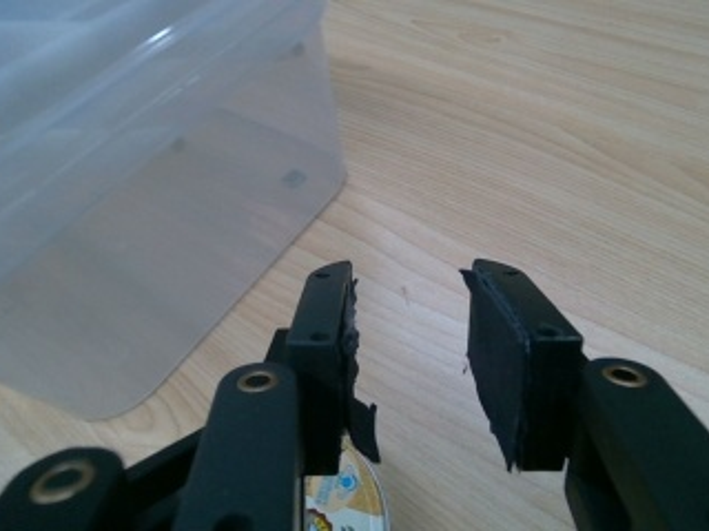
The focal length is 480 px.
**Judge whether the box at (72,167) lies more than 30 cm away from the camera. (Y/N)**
N

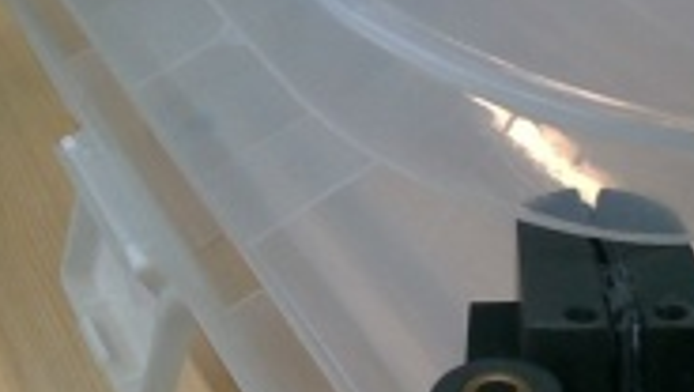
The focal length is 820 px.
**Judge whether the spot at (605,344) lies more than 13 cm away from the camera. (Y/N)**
N

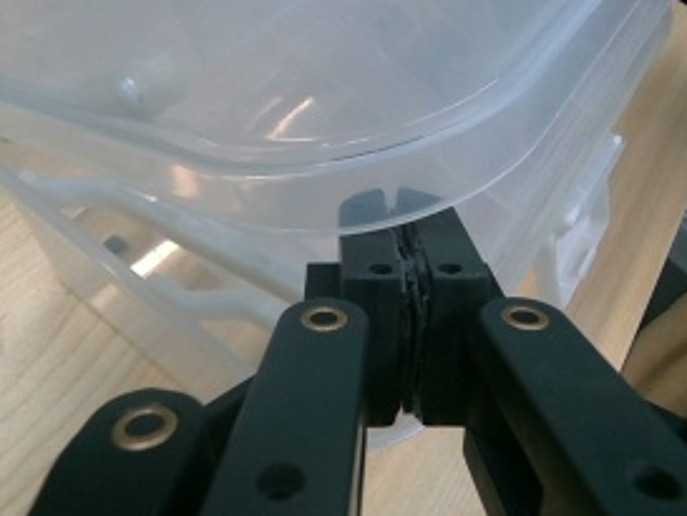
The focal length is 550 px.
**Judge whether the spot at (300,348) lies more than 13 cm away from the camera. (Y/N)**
N

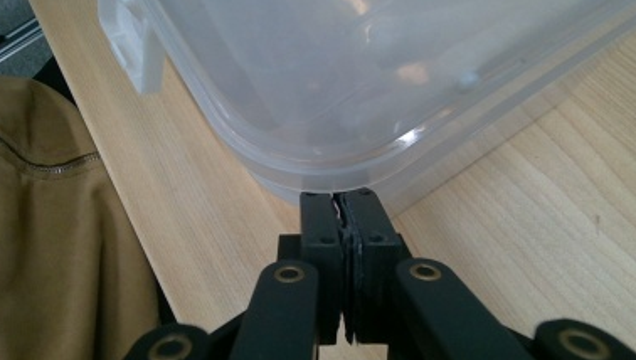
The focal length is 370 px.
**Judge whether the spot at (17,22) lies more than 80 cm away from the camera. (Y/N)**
Y

